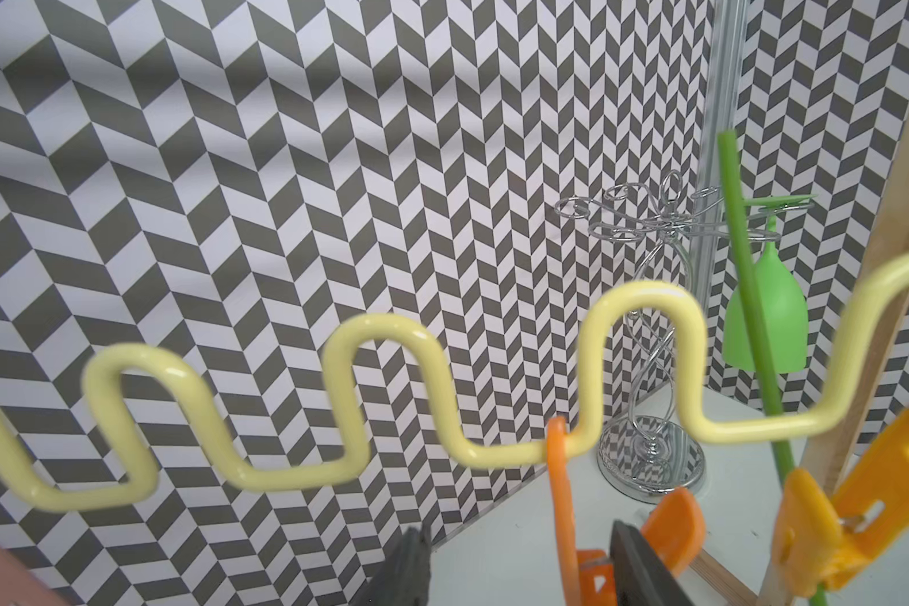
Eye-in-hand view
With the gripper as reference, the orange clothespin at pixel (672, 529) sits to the right.
